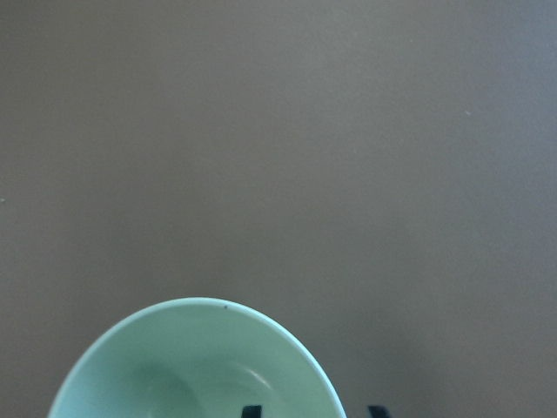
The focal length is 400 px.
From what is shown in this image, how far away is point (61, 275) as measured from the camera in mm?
264

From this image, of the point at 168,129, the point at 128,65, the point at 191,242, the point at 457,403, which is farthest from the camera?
the point at 128,65

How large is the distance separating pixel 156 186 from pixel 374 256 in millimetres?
149

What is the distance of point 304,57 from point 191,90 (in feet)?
0.273

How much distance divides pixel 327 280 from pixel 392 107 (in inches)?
4.62

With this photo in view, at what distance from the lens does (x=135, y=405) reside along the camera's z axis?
0.632 feet

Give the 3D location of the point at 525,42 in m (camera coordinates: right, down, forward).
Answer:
(0.155, -0.105, 0.253)

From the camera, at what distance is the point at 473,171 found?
0.236 metres

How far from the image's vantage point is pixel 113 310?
0.823 ft

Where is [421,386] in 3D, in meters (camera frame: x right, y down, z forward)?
(0.074, 0.093, 0.208)

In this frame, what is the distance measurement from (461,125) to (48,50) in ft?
1.042

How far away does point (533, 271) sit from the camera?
0.704 feet

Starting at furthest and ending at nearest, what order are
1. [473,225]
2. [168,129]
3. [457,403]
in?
1. [168,129]
2. [473,225]
3. [457,403]

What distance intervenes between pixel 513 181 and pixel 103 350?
231 millimetres

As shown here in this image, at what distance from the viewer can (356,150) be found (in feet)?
0.829

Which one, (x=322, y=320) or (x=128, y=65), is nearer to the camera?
(x=322, y=320)

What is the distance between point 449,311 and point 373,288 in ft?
0.134

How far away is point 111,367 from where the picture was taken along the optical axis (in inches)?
7.15

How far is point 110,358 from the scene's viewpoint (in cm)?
18.0

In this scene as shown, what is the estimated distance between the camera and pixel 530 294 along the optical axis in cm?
21.2

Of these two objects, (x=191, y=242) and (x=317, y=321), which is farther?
(x=191, y=242)

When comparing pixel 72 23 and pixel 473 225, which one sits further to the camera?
pixel 72 23

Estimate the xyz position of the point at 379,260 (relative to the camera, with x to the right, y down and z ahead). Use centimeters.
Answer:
(5.7, 3.0, 23.0)
